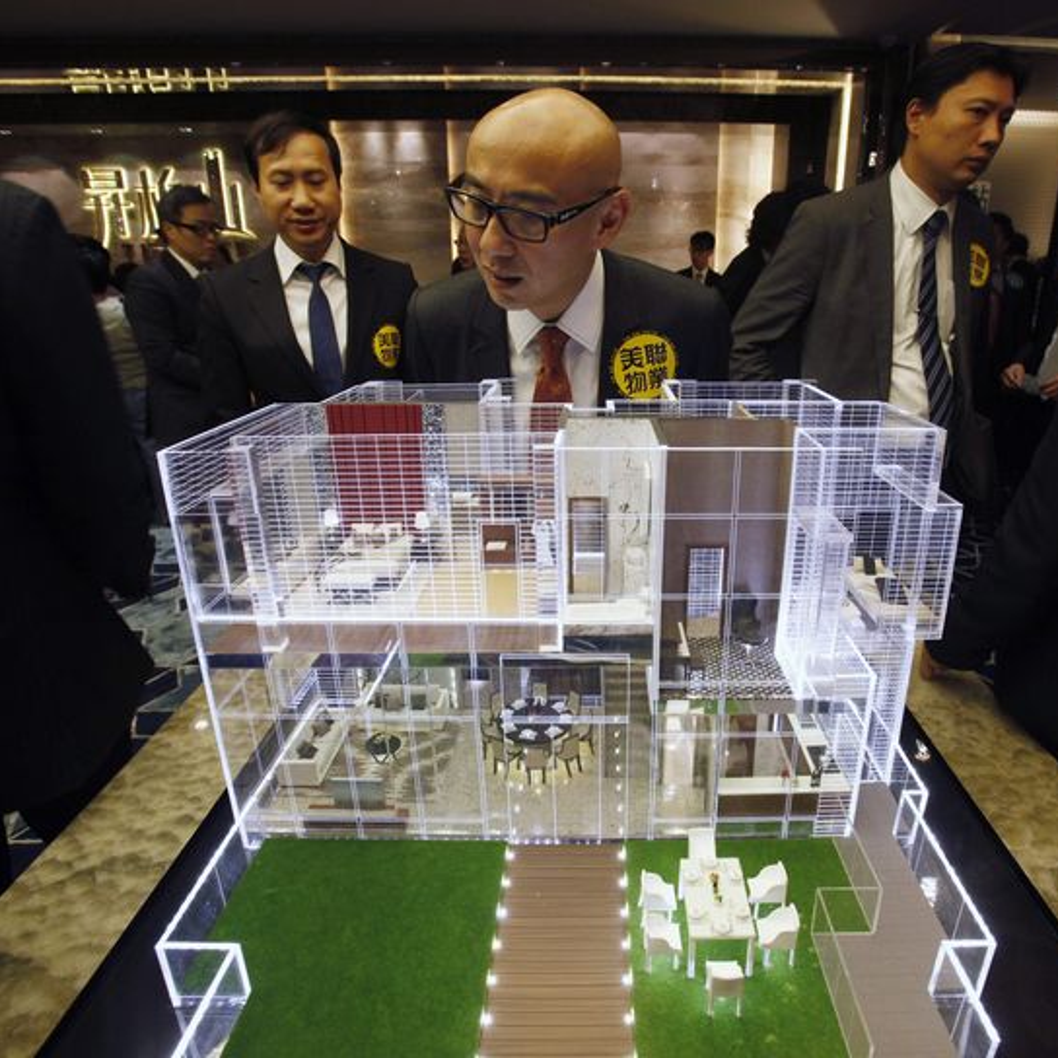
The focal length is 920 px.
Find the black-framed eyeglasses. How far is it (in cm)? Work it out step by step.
Position in the image: (518, 214)
Endpoints: (450, 211), (615, 193)
Size in pixels = sqrt((615 - 450)^2 + (211 - 193)^2) = 166 px
Physical size: about 15.8 cm
Depth = focal length * physical size / size in pixels = 920 * 15.8 / 166 = 87.6 cm
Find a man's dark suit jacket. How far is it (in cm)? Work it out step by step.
Position in the image: (858, 314)
Endpoints: (784, 232), (994, 465)
Size in pixels = sqrt((994 - 784)^2 + (465 - 232)^2) = 314 px
Physical size: about 41.9 cm
Depth = focal length * physical size / size in pixels = 920 * 41.9 / 314 = 122.8 cm
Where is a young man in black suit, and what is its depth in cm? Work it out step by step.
Position in the image: (901, 269)
Endpoints: (862, 397), (959, 47)
Size in pixels = sqrt((959 - 862)^2 + (397 - 47)^2) = 363 px
Physical size: about 48.1 cm
Depth = focal length * physical size / size in pixels = 920 * 48.1 / 363 = 121.9 cm
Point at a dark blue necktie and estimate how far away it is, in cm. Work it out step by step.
Position in the image: (932, 325)
Endpoints: (930, 214), (938, 424)
Size in pixels = sqrt((938 - 930)^2 + (424 - 214)^2) = 210 px
Physical size: about 27.9 cm
Depth = focal length * physical size / size in pixels = 920 * 27.9 / 210 = 122.2 cm
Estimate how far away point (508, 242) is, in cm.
88.5
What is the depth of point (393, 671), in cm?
85.8
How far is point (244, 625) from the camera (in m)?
0.843
